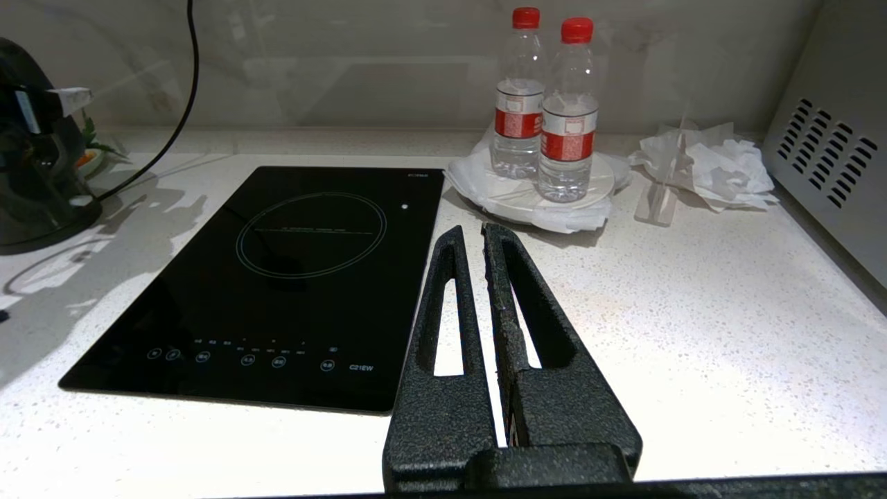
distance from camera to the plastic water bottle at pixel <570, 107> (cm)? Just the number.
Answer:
48
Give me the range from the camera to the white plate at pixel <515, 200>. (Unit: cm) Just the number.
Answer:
55
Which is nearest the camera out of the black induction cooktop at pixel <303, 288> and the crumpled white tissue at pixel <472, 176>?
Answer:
black induction cooktop
